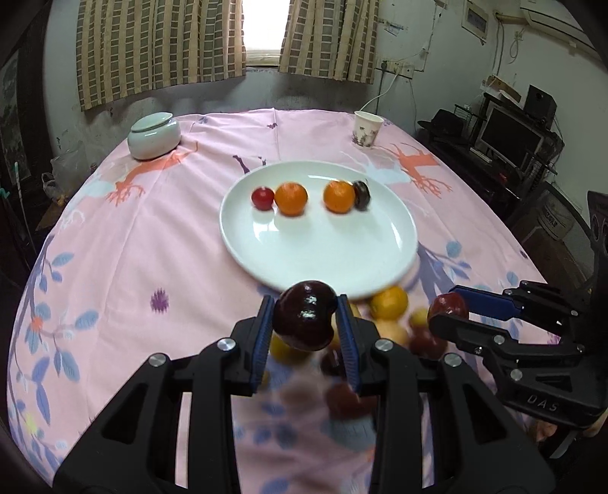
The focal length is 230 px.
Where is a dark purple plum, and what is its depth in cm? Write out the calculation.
Location: (304, 314)
Opposite edges: (273, 311), (331, 319)
Apparent span = sqrt((331 - 273)^2 + (319 - 311)^2) = 59 px
True span: about 2.7 cm
Depth = focal length * true span / apparent span = 230 * 2.7 / 59 = 10.5 cm
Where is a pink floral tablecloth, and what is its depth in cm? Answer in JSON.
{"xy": [132, 247], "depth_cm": 25.4}
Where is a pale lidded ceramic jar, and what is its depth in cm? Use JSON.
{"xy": [154, 134], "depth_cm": 39.6}
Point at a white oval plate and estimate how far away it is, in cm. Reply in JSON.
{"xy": [320, 258], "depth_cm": 27.4}
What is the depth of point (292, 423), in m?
0.150
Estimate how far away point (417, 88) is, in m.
1.067
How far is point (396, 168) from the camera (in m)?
0.460
